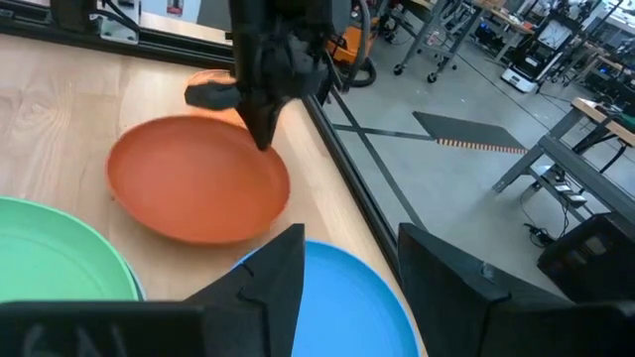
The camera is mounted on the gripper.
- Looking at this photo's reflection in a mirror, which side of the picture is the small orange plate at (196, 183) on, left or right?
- right
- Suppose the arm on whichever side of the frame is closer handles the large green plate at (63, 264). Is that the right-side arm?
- no
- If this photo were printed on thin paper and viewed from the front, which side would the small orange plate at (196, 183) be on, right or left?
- left
